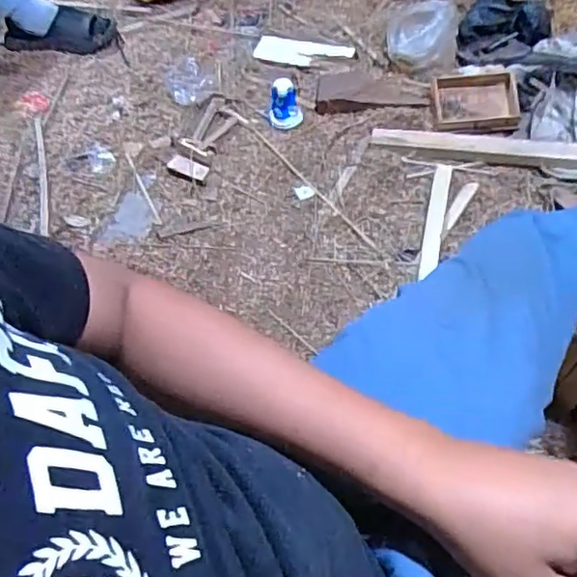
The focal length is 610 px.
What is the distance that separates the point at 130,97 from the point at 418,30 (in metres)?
0.628

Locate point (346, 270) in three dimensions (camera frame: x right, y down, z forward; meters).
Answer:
(0.102, -0.031, 1.076)

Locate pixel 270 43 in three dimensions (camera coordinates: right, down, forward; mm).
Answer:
(-40, -549, 1378)

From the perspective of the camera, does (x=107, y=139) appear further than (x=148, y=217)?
Yes

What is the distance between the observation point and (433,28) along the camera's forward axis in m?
1.293

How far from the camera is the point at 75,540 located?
7.54 inches

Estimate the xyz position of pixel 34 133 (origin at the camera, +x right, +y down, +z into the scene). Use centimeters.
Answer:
(-50.4, -30.7, 121.5)

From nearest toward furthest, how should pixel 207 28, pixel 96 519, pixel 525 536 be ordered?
pixel 96 519 < pixel 525 536 < pixel 207 28

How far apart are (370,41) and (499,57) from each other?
27.6cm

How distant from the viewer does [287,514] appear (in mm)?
292

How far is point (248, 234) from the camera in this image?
111.8 cm

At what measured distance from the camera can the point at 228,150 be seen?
1.234 m

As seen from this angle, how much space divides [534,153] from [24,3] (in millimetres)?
1097

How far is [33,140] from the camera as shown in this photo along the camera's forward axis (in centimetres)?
120.6

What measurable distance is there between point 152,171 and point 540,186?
0.736 m

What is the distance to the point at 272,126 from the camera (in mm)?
1263

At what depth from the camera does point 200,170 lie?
1.161m

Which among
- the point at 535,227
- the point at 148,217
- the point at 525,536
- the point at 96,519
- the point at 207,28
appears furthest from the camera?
the point at 207,28

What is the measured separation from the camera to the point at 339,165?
119.7 cm

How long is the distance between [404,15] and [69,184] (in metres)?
0.798

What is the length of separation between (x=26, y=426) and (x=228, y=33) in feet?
4.501

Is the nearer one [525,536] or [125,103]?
[525,536]

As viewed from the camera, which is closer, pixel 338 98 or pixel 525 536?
pixel 525 536
